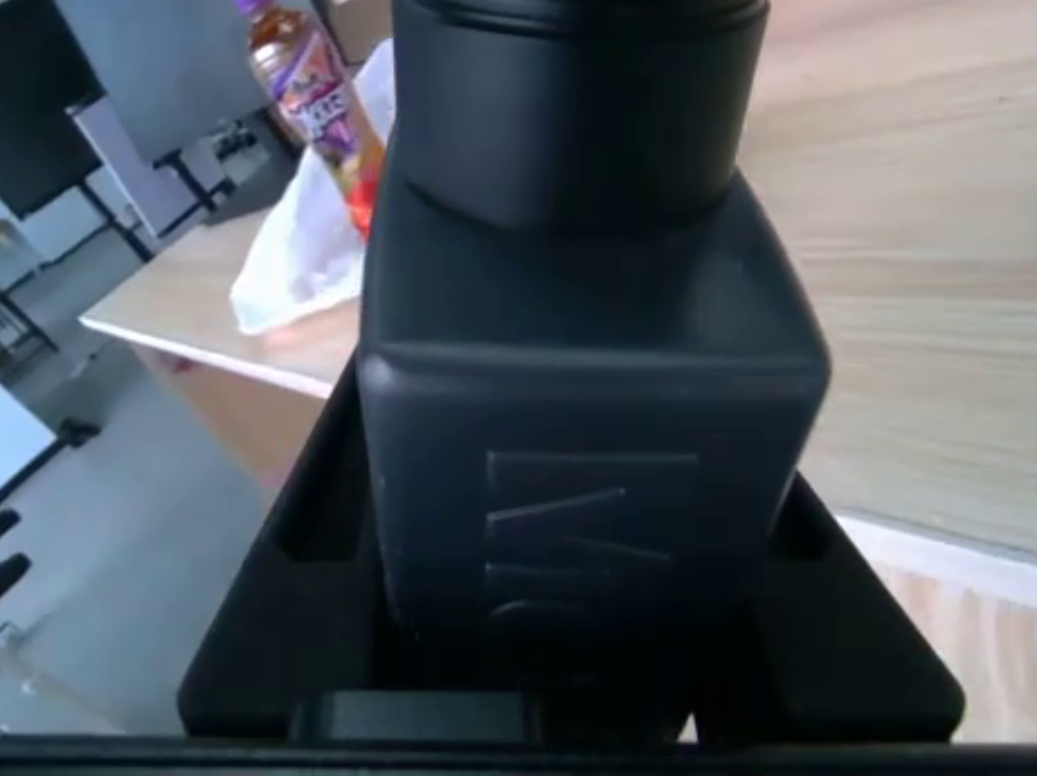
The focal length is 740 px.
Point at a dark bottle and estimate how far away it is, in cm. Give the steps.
Location: (594, 370)
Edges: (363, 316), (813, 316)
Apparent size = 813 - 363 = 450 px
Real size ≈ 3.6 cm
Depth = focal length × real size / apparent size = 740 × 3.6 / 450 = 5.9 cm
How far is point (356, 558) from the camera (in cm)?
8.2
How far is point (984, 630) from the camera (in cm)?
20.6
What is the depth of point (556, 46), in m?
0.055
